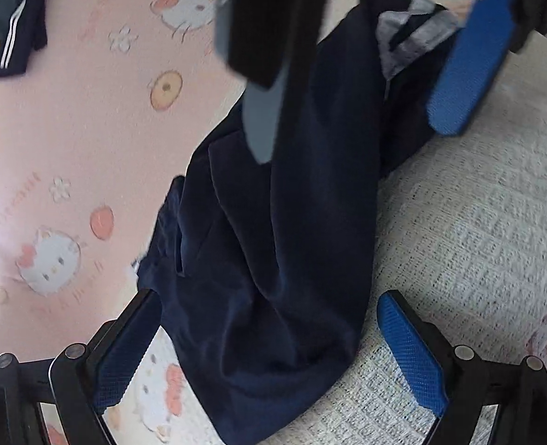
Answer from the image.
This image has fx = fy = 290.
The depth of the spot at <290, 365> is 12 cm.
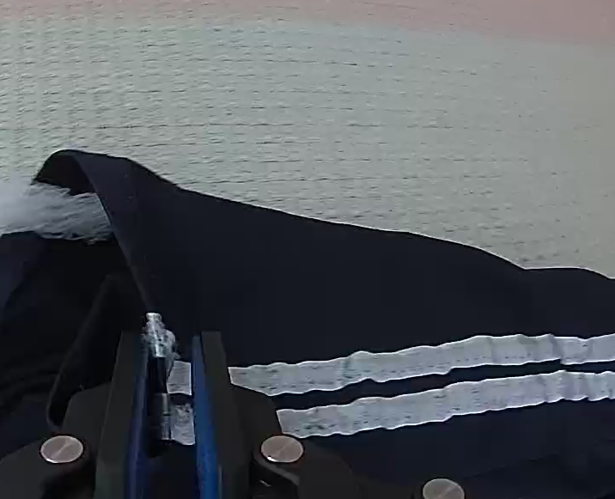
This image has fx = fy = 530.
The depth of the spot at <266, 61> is 19 cm.
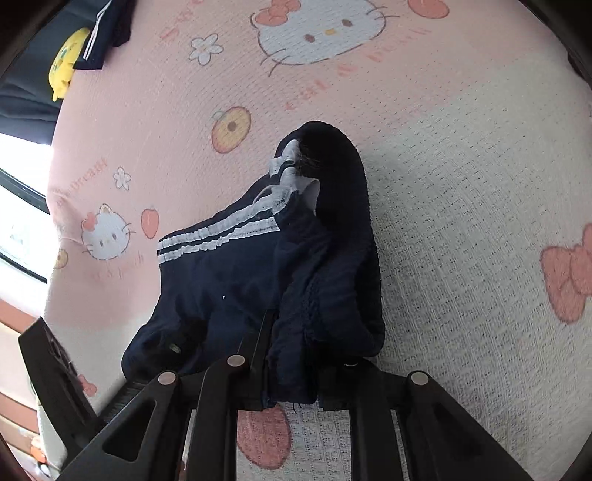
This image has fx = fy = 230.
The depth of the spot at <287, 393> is 7 cm.
